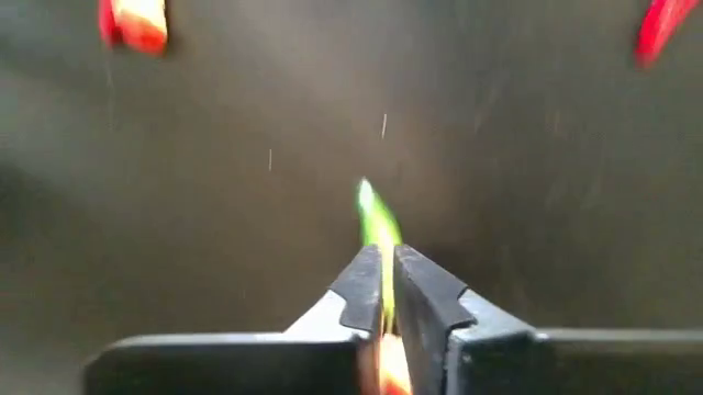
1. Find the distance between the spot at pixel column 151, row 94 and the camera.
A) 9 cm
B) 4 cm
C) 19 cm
C)
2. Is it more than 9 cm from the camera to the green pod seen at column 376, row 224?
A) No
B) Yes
B)
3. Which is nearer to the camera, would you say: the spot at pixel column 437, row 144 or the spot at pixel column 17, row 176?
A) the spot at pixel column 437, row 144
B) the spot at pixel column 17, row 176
A)
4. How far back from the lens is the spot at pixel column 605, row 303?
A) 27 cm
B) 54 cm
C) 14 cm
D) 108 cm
C)
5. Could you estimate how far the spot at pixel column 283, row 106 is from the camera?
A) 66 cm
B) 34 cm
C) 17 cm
C)
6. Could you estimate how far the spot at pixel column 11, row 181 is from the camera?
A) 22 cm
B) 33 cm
A)
